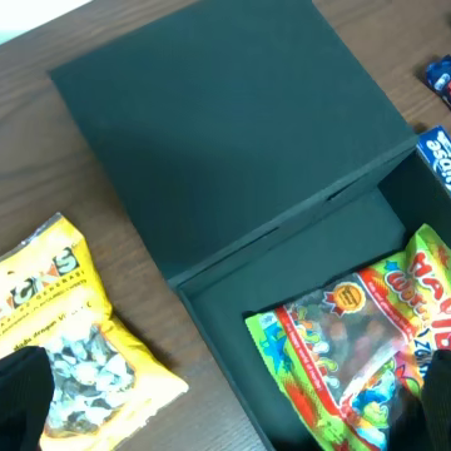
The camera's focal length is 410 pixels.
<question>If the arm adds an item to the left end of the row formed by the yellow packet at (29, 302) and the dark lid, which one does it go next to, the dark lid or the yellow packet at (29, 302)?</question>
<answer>The yellow packet.</answer>
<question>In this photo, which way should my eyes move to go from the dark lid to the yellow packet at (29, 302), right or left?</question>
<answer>Left.</answer>
